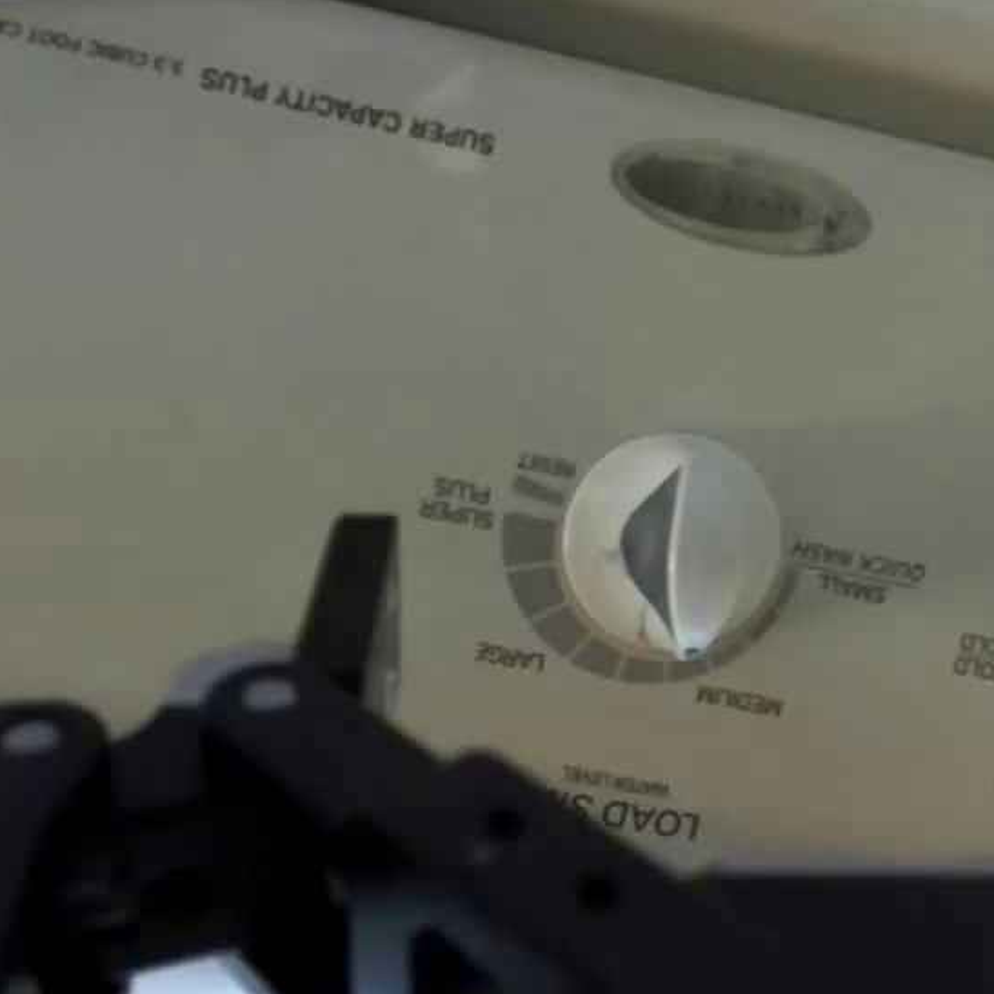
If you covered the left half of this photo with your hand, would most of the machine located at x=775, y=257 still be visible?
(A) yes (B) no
A
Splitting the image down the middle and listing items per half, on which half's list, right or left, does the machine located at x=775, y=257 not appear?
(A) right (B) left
B
